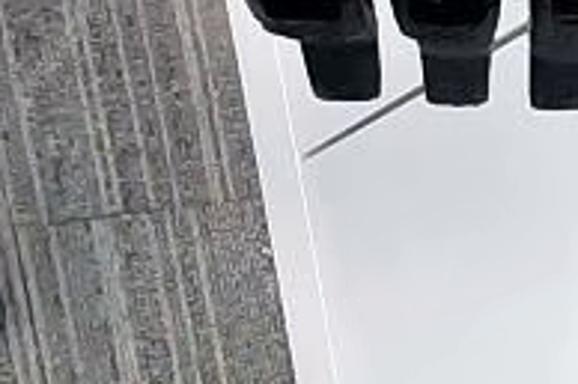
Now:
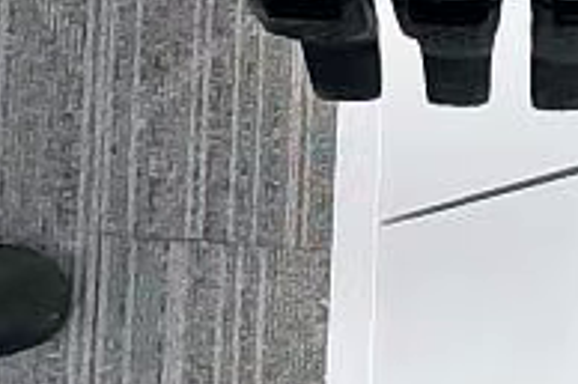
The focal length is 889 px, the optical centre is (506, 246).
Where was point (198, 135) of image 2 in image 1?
[91, 103]
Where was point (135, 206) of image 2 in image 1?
[43, 191]
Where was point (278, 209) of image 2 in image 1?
[196, 165]
